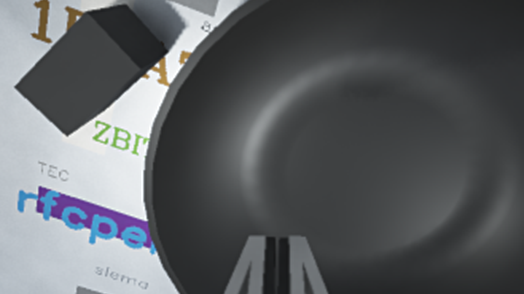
> The block located at (91, 67) is to the right of the end effector, true?
Options: No | Yes
No
> My fingers need to get to point (386, 277). Left or right, up or down, forward or back, by how much each?
Options: 4.9 centimeters left / 6.8 centimeters up / 6.6 centimeters forward | 4.9 centimeters right / 6.8 centimeters down / 6.6 centimeters forward | 4.9 centimeters right / 6.8 centimeters up / 6.6 centimeters forward | 4.9 centimeters left / 6.8 centimeters down / 6.6 centimeters forward
4.9 centimeters right / 6.8 centimeters down / 6.6 centimeters forward
> Camera-to-bowl located at (413, 154) range?
Options: 8.2 centimeters | 16.4 centimeters
16.4 centimeters
> is the bowl located at (413, 154) more right than the gripper fingers
Options: No | Yes
Yes
> Advance the TCP 3.7 centimeters along its approach direction: would it remain short of the block located at (91, 67)?
Options: Yes | No
Yes
> Point (174, 207) within 2.8 centimeters of the fingers' ends?
Options: Yes | No
No
> What vertical correction in the tool frame aligns the tool tip with the block located at (91, 67)?
Options: 3.3 centimeters down | 3.3 centimeters up
3.3 centimeters up
